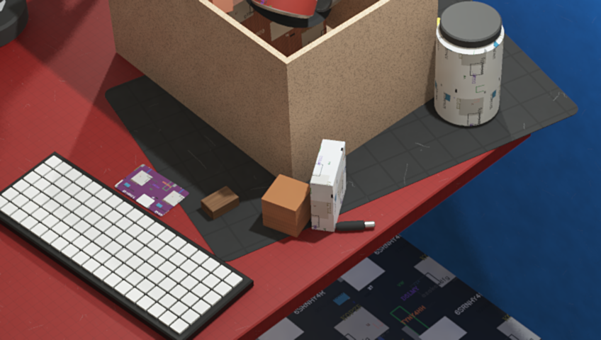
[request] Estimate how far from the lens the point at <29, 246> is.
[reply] 2.14 m, roughly.
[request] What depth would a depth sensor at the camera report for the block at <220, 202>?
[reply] About 2.16 m from the camera.
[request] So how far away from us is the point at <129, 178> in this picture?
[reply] 2.22 m, roughly.
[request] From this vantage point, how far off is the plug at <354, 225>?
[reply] 2.13 m or so.
